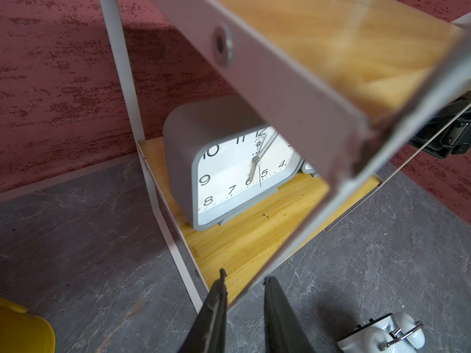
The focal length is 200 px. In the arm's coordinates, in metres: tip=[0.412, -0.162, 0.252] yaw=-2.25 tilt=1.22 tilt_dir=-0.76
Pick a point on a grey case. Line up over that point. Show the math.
Grey case: at (201, 124)
Spot straight below the gripper: (207, 339)
Gap right in the picture ≈ -0.035 m
Gap up in the picture ≈ 0.091 m
Picture right, in the arm's axes = (cos(yaw), sin(yaw)) = (cos(-2.25), sin(-2.25)) = (-0.628, -0.778)
Picture up, in the arm's axes = (-sin(yaw), cos(yaw)) = (0.778, -0.628)
Move = gap right · picture right + gap up · picture up = -0.035 · (-0.628, -0.778) + 0.091 · (0.778, -0.628) = (0.093, -0.030) m
New position = tip + move = (0.412, -0.162) + (0.093, -0.030) = (0.505, -0.192) m
Length of the move = √(0.093² + (-0.030)²) = 0.098 m
Already lined up (within 0.02 m)? 0.098 ≥ 0.02, so no
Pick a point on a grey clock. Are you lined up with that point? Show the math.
Grey clock: at (230, 159)
Spot straight below the gripper: (207, 339)
Gap right in the picture ≈ -0.010 m, ignoring height (the point only appears right of the landing spot because of the viewpoint)
Gap up in the picture ≈ 0.091 m
Picture right, in the arm's axes = (cos(yaw), sin(yaw)) = (cos(-2.25), sin(-2.25)) = (-0.628, -0.778)
Picture up, in the arm's axes = (-sin(yaw), cos(yaw)) = (0.778, -0.628)
Move = gap right · picture right + gap up · picture up = -0.010 · (-0.628, -0.778) + 0.091 · (0.778, -0.628) = (0.077, -0.049) m
New position = tip + move = (0.412, -0.162) + (0.077, -0.049) = (0.489, -0.211) m
Length of the move = √(0.077² + (-0.049)²) = 0.091 m
Lined up (within 0.02 m)? 0.091 ≥ 0.02, so no
